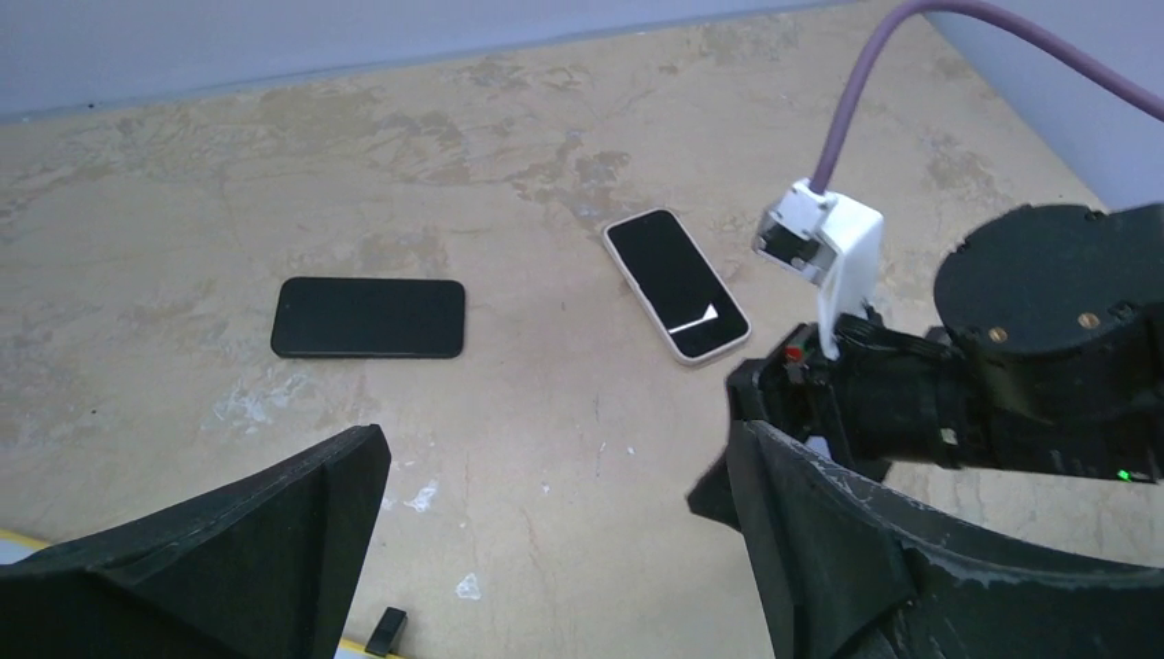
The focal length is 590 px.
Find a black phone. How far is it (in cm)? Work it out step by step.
Position in the image: (368, 317)
Edge pixels: (275, 316), (464, 318)
Apparent size = √((464 − 275)² + (318 − 316)²) = 189 px
Actual size ≈ 14.7 cm
Distance from the camera = focal length × actual size ÷ apparent size = 590 × 14.7 ÷ 189 = 45.9 cm
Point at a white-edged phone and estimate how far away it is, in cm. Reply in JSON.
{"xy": [677, 284], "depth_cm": 51.8}
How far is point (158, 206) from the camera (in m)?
0.508
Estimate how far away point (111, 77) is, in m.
0.560
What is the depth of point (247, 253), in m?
0.495
